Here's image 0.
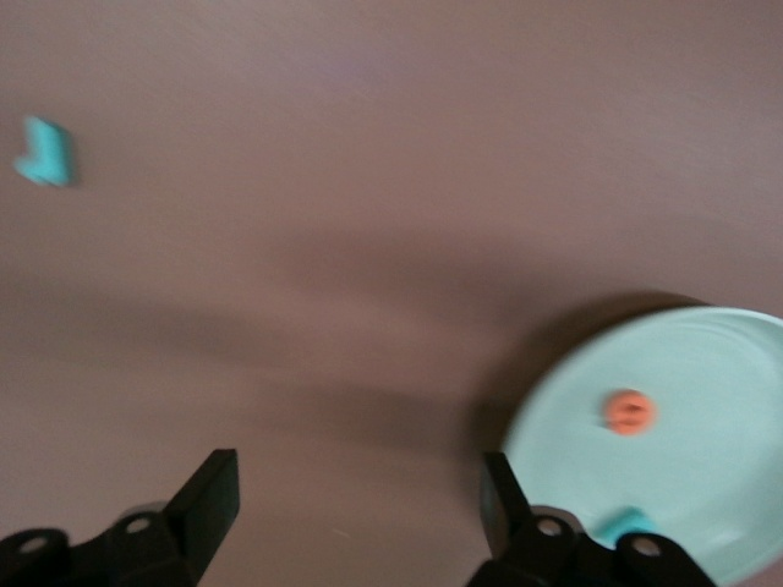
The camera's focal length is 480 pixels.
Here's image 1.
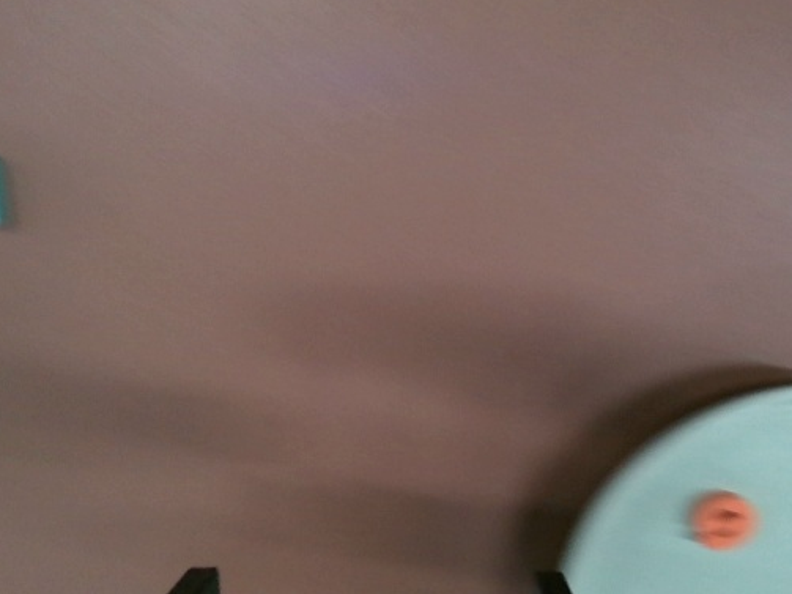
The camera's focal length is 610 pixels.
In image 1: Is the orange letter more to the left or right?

right

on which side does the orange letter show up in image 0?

right

